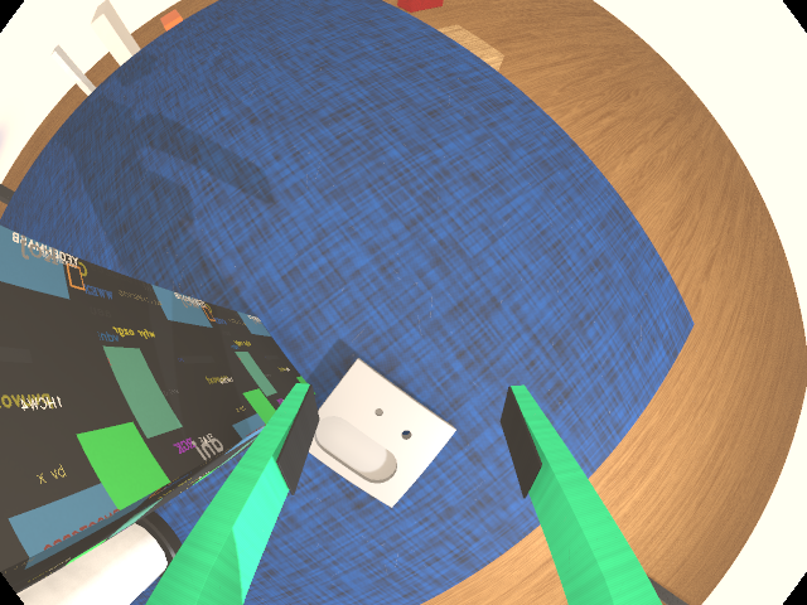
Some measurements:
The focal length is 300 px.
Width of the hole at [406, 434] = 7 millimetres
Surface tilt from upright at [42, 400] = 0 deg
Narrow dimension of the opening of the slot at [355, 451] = 30 millimetres
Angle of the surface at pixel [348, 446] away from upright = 90 deg
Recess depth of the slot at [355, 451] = 6 millimetres
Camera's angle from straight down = 10 deg
